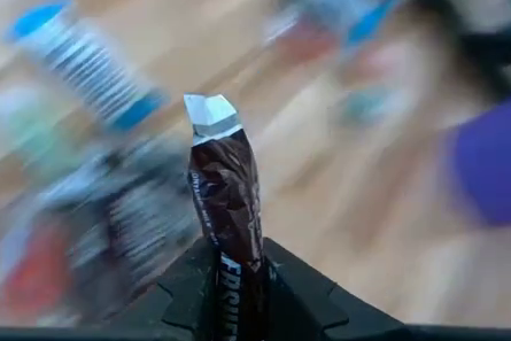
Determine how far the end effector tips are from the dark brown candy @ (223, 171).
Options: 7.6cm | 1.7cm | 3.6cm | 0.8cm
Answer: 3.6cm
